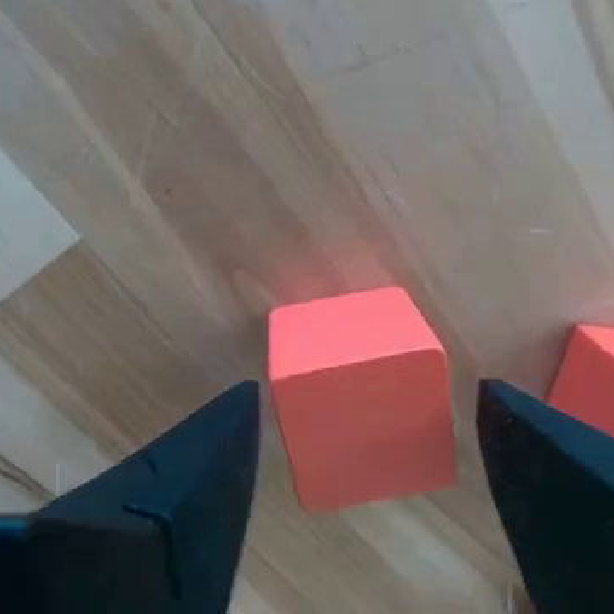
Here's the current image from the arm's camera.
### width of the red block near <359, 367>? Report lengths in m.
0.030 meters

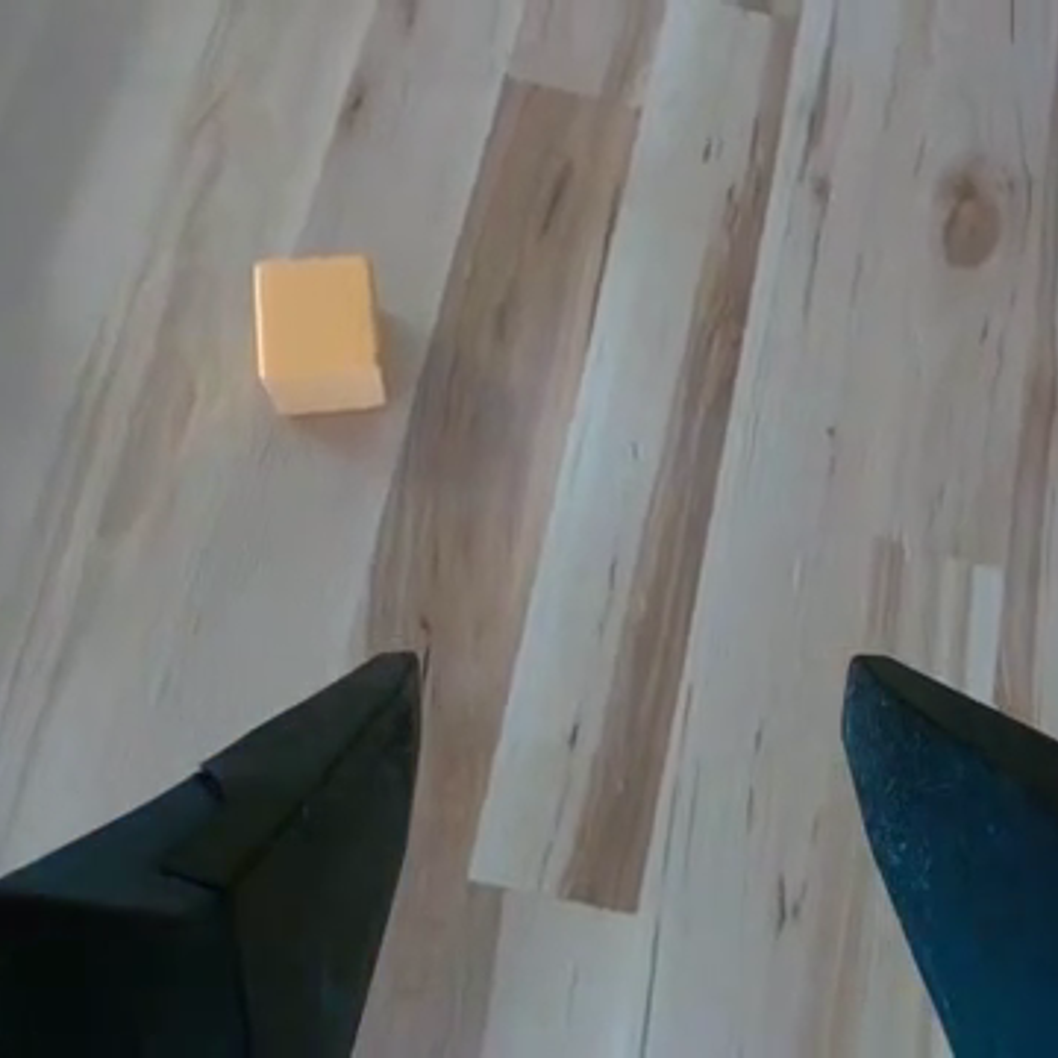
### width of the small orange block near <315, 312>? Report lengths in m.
0.030 meters

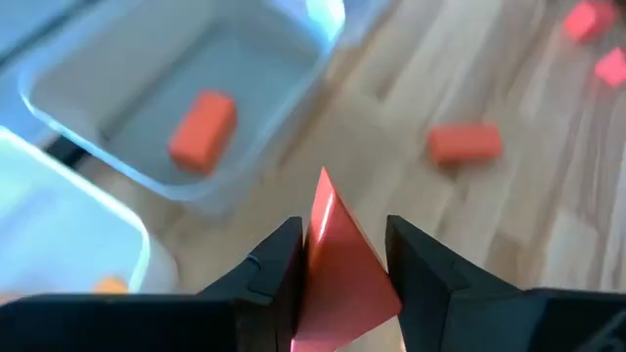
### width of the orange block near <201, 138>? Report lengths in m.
0.035 meters

